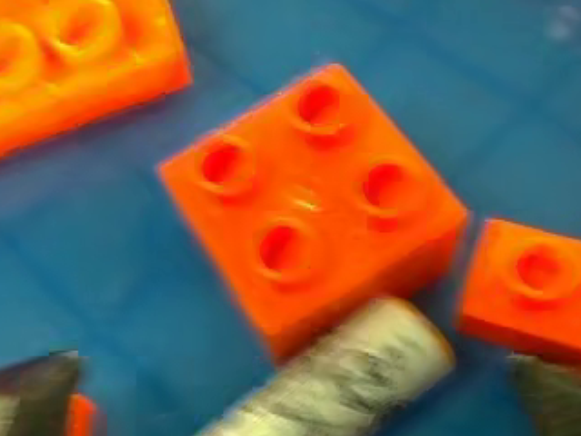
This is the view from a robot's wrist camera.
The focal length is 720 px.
What's the actual width across the square orange brick at pixel (313, 204)? Measure in inches.
~1.3 inches
What's the range from the camera to the square orange brick at pixel (313, 204)? Measure in inches.
~4.1 inches
